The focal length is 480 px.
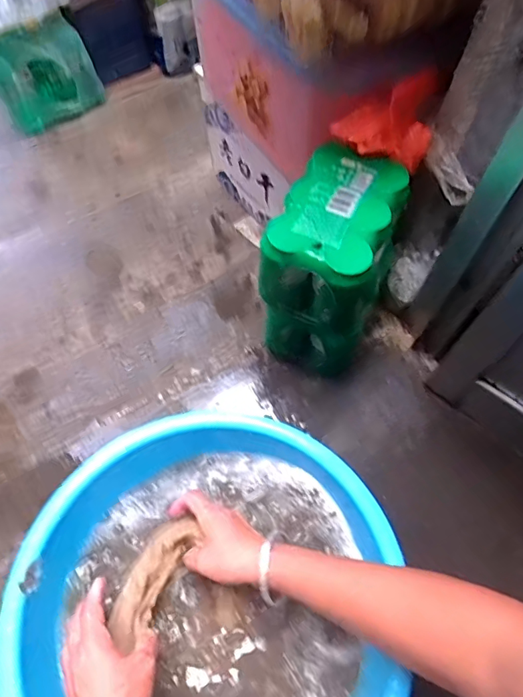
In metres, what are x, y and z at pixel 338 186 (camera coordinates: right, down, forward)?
(0.090, -0.190, 0.562)

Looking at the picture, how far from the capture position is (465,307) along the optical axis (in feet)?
1.957

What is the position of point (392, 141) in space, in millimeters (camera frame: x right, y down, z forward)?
(154, -242, 561)

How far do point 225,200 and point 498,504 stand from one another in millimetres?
767

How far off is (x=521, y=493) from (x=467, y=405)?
13.6 cm

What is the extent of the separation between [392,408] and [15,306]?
0.697 m

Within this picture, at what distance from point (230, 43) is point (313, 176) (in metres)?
0.267

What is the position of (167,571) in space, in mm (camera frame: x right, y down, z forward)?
(-101, 241, 517)

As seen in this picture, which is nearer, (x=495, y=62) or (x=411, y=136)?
(x=495, y=62)

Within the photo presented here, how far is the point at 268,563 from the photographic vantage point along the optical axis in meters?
0.429

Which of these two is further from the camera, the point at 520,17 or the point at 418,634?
the point at 520,17

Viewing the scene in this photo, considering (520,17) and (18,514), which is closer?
(520,17)

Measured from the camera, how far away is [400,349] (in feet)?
2.375

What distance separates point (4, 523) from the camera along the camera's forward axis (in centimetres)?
60.1

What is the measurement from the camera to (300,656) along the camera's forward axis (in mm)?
488

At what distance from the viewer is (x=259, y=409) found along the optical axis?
683mm

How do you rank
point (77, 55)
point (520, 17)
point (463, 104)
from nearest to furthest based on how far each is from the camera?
1. point (520, 17)
2. point (463, 104)
3. point (77, 55)

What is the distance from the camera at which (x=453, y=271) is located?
1.959ft

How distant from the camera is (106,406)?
67.3 centimetres

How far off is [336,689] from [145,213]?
90.4cm

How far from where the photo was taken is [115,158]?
46.39 inches

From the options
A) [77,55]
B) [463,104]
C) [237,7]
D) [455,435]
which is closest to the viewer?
[463,104]

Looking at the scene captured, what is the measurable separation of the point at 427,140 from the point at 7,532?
2.315 feet
